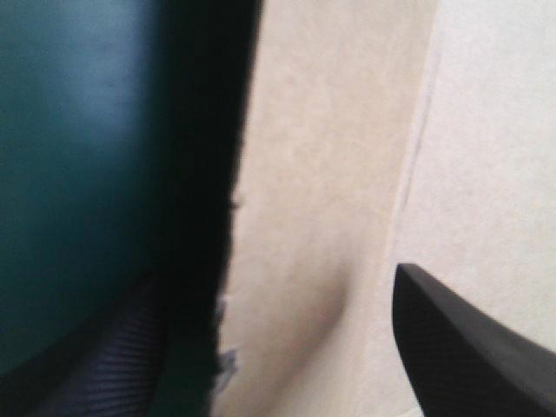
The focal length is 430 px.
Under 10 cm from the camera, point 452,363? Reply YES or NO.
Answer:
YES
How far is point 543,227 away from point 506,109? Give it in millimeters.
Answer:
81 mm
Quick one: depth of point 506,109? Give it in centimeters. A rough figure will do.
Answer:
19 cm
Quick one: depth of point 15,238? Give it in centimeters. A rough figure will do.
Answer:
12 cm
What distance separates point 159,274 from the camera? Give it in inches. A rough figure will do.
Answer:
5 in
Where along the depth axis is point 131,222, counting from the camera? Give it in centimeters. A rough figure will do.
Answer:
13 cm
